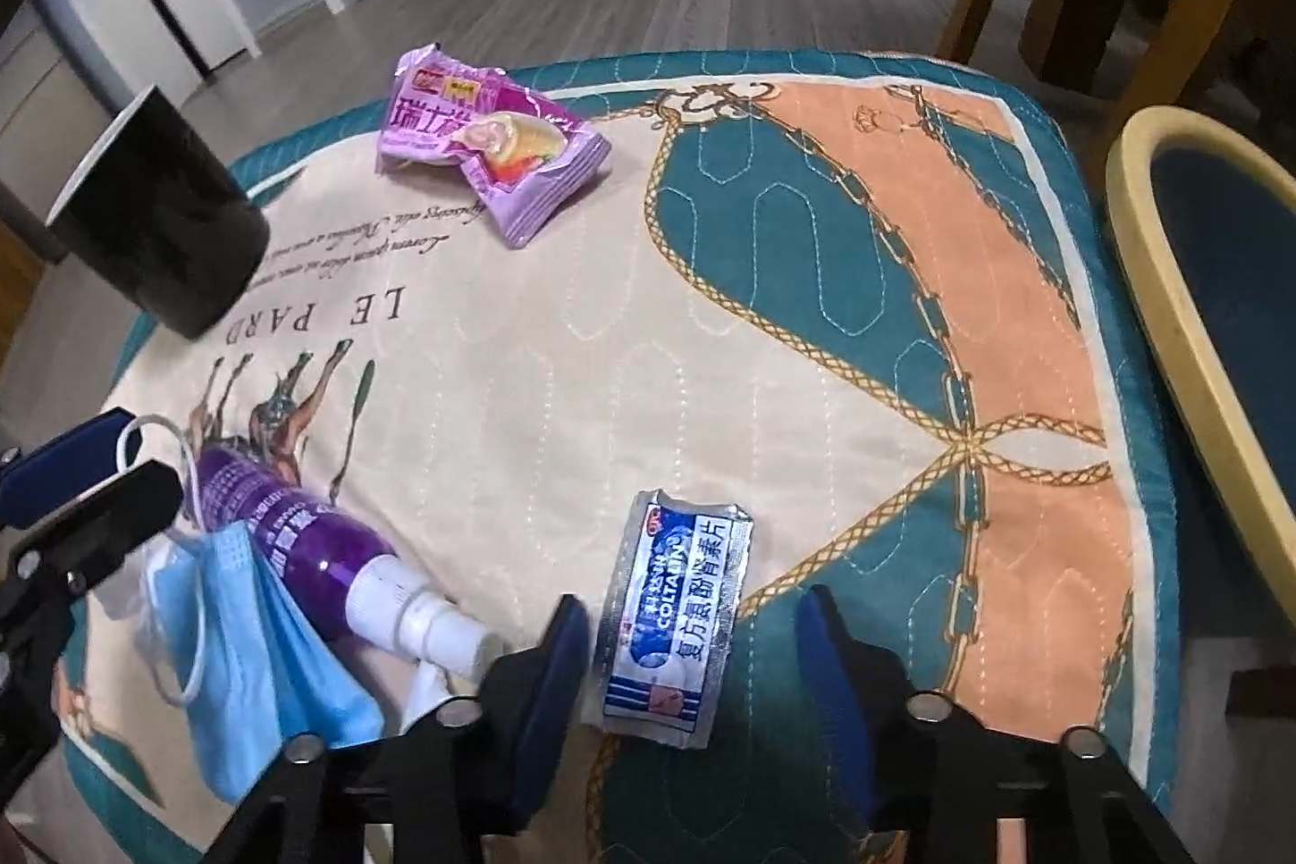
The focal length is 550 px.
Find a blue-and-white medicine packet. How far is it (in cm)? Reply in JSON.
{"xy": [668, 619], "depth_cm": 12.0}
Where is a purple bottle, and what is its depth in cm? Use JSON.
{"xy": [340, 571], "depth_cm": 11.3}
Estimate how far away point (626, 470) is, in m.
0.142
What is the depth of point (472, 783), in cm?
6.5
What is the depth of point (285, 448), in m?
0.156
